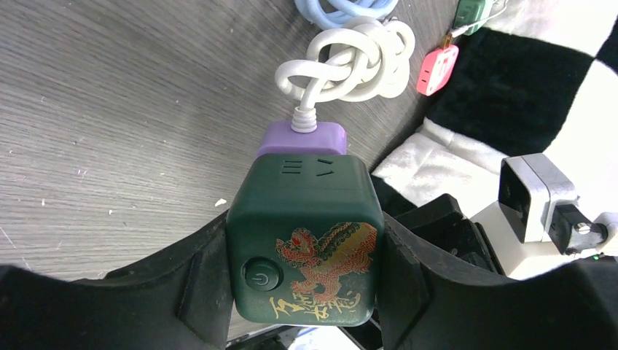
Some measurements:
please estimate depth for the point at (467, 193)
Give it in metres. 0.410 metres
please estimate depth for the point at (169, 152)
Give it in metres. 0.198 metres
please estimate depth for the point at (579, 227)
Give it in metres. 0.158 metres
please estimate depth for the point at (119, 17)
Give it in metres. 0.143 metres
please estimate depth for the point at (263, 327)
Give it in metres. 0.465 metres
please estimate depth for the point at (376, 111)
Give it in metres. 0.371 metres
